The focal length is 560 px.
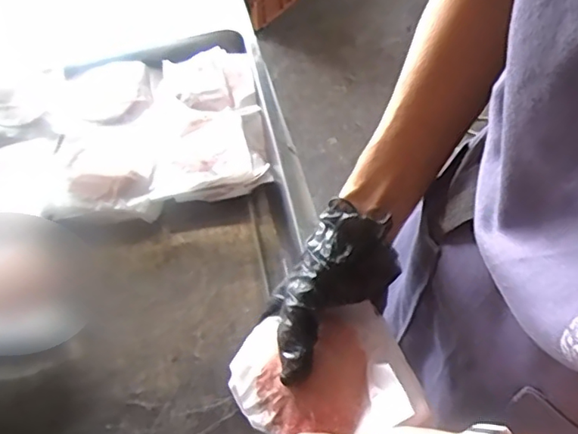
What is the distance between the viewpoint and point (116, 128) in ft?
2.13

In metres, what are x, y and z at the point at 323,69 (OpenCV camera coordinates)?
(0.108, -0.463, 1.770)

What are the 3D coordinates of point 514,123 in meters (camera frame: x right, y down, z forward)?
(0.095, -0.040, 0.240)

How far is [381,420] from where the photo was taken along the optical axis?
32.9 centimetres

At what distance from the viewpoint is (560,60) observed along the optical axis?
208 millimetres

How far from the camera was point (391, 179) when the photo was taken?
1.258ft

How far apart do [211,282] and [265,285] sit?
0.06 meters

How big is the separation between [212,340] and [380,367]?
0.22 m

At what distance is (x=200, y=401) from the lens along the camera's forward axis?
503 millimetres

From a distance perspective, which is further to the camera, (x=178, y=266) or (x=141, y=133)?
(x=141, y=133)

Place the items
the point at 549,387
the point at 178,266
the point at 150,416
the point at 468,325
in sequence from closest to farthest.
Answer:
the point at 549,387, the point at 468,325, the point at 150,416, the point at 178,266

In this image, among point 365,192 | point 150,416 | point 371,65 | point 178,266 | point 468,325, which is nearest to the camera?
point 468,325

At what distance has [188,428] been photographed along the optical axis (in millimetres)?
491

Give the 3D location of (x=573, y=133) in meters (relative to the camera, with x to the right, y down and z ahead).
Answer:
(0.109, -0.032, 0.217)

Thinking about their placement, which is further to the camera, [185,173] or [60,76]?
[60,76]

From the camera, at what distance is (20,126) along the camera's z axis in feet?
2.21

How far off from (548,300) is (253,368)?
212 millimetres

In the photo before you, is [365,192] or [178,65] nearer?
[365,192]

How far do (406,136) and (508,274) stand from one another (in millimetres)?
151

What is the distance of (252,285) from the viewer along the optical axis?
558 mm

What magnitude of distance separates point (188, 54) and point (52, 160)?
221 millimetres

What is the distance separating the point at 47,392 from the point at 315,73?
55.80 inches

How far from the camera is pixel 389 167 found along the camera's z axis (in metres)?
0.38
